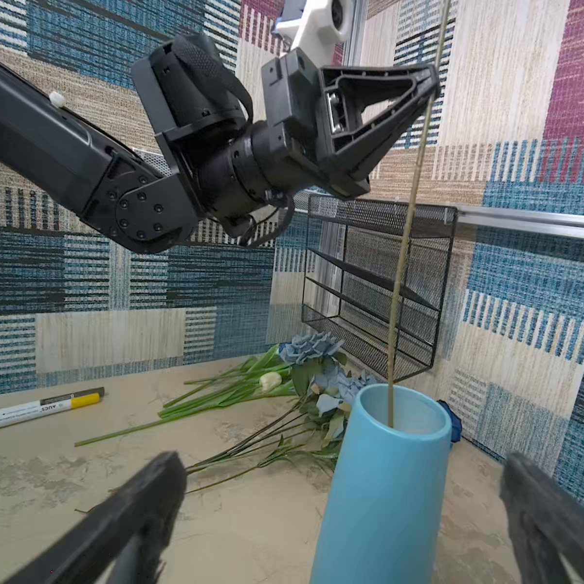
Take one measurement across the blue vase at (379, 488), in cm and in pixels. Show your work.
Actual size: about 7.7 cm
Edges: (332, 481), (442, 498)
Size in pixels = sqrt((442 - 332)^2 + (498 - 481)^2) = 111 px
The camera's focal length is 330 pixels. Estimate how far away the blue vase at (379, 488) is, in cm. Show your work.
Distance = focal length * actual size / size in pixels = 330 * 7.7 / 111 = 22.9 cm
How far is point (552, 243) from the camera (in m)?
0.53
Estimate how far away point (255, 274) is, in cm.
84.0
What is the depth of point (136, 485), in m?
0.08
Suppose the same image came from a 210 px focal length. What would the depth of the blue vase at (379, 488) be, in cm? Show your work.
Distance = focal length * actual size / size in pixels = 210 * 7.7 / 111 = 14.6 cm
